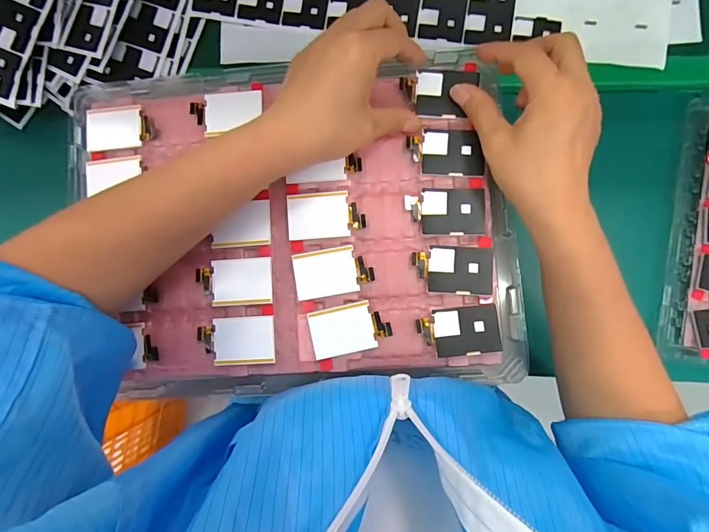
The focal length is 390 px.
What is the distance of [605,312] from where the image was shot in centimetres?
25.9

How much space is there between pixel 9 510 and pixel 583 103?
13.61 inches

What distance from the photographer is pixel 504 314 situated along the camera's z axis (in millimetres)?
295

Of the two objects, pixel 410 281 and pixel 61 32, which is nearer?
pixel 410 281

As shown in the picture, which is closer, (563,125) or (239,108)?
(563,125)

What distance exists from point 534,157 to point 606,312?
0.379 ft

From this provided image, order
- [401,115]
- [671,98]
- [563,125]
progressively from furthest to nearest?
[671,98] > [401,115] > [563,125]

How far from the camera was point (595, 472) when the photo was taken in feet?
0.832

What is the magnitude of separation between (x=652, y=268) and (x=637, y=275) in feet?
0.044

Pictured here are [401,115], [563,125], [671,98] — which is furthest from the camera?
[671,98]

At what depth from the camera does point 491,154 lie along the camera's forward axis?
0.867 feet

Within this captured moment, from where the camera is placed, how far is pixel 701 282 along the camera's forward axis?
0.358 meters

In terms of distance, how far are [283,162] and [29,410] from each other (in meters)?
0.171

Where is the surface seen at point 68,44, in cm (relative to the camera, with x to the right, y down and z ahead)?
(-30.3, -23.4, 40.5)

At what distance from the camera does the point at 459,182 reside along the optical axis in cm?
29.4

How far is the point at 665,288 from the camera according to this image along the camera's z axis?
1.206ft

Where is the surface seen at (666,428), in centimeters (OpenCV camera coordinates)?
(20.1, 10.4, 24.9)

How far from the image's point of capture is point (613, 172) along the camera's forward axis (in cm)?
38.6

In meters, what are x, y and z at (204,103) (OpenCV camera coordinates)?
(-0.121, -0.132, 0.309)

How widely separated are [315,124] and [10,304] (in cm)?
18.4

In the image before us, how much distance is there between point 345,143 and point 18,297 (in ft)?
0.651

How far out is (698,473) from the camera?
0.757ft

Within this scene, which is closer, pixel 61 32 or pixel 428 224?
pixel 428 224
